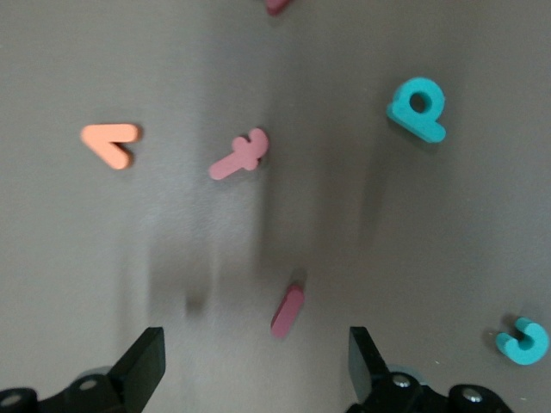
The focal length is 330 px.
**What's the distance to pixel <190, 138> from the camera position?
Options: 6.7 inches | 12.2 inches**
6.7 inches

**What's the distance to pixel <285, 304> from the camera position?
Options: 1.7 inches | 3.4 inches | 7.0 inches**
7.0 inches

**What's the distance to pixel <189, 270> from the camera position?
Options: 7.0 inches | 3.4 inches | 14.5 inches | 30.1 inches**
7.0 inches

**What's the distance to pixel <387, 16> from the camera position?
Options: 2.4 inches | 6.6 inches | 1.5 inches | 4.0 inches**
6.6 inches

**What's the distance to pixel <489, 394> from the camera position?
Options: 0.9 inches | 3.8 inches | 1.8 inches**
3.8 inches

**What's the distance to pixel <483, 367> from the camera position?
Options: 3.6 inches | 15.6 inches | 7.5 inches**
7.5 inches

